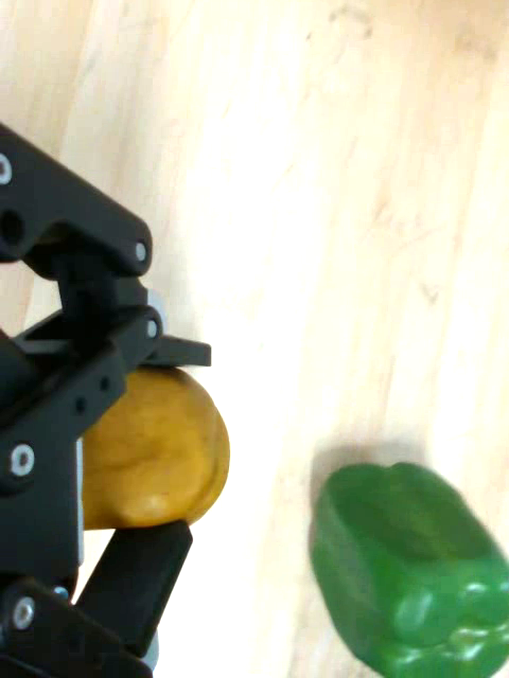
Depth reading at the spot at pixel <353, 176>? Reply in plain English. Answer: The depth is 28.9cm.
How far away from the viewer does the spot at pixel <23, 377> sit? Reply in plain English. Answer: It's about 10.4cm away.
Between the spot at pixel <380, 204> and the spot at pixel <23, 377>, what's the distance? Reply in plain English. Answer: Straight line: 22.1cm.
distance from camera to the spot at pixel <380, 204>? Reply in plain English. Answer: 29.2cm or so.
